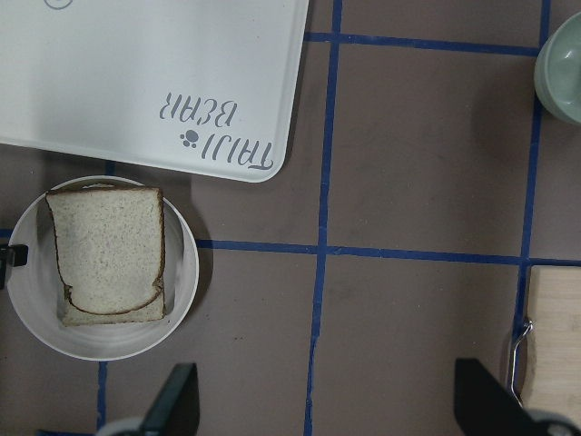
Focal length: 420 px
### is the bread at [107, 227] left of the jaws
yes

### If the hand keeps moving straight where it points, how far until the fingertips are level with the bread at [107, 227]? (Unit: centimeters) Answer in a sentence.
Only counting the approach direction, the bread at [107, 227] is forward of the fingertip plane by 27.2 centimeters.

